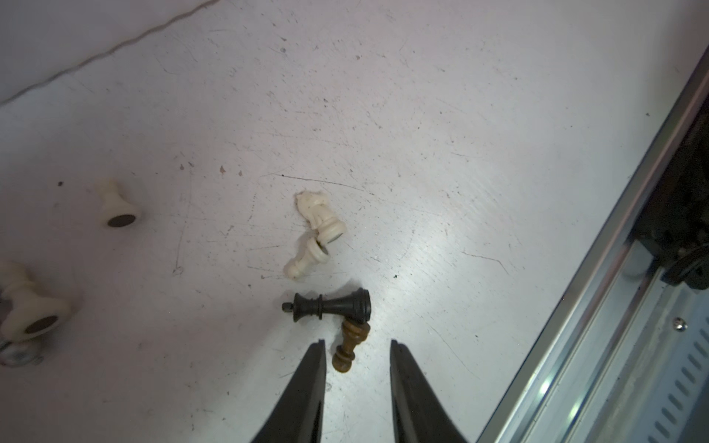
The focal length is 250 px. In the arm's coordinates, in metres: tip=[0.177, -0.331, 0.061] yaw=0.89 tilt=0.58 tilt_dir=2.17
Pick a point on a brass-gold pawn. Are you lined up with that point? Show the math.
Brass-gold pawn: pixel (355, 331)
Spot straight below the gripper: (342, 323)
Error right in the picture ≈ 0.007 m
Error up in the picture ≈ -0.004 m
Picture right, in the arm's axes = (cos(yaw), sin(yaw)) = (cos(0.89), sin(0.89)) = (0.629, 0.777)
Picture up, in the arm's axes = (-sin(yaw), cos(yaw)) = (-0.777, 0.629)
Move = error right · picture right + error up · picture up = 0.007 · (0.629, 0.777) + (-0.004) · (-0.777, 0.629) = (0.008, 0.003) m
Target = tip + move = (0.177, -0.331) + (0.008, 0.003) = (0.185, -0.328) m
Distance to move = √(0.008² + 0.003²) = 0.009 m
Lined up (within 0.02 m)? 0.009 < 0.02, so yes
